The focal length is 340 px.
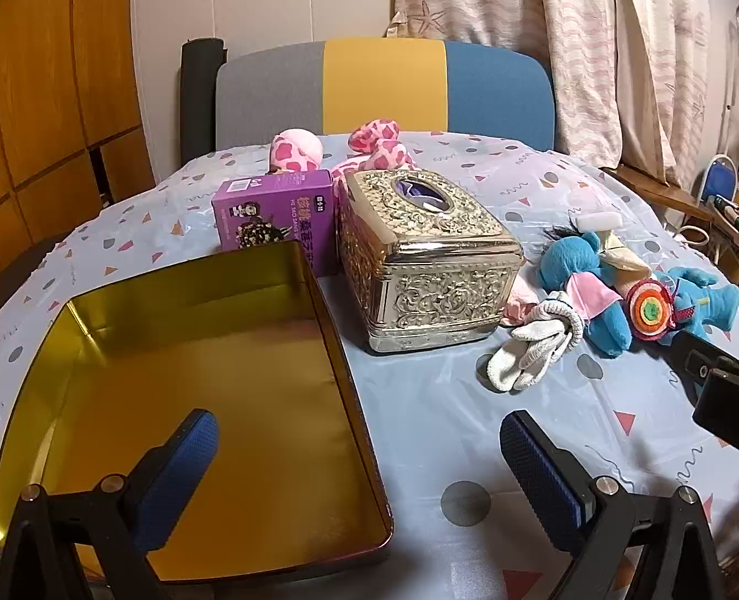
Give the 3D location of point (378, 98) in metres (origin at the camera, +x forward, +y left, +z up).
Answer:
(0.879, -0.032, 0.603)

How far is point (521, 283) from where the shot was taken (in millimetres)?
301

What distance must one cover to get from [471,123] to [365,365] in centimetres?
91.9

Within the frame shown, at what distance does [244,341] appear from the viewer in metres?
0.279

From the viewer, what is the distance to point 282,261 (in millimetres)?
322

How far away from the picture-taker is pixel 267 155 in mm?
737

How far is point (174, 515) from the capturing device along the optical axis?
65 mm

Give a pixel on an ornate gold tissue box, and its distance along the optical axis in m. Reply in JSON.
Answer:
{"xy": [427, 258], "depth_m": 0.216}

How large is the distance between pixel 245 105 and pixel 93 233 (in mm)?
650

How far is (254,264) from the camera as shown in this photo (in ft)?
1.037

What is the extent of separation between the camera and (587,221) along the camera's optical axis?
0.320 metres

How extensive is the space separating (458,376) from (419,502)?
10.7 cm

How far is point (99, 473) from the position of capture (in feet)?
0.544

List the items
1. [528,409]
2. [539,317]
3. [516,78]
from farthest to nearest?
[516,78] → [539,317] → [528,409]

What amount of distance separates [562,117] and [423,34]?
1.816ft

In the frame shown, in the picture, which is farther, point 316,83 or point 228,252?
point 316,83

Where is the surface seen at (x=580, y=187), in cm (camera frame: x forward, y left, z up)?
(54.4, -41.6, 22.4)

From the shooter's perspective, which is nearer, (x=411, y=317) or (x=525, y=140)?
(x=411, y=317)

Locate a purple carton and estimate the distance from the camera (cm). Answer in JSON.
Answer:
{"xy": [279, 214], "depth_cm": 30.5}

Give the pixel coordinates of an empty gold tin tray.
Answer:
(59, 368)

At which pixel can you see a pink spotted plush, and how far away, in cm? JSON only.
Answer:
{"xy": [378, 148], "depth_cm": 34.4}
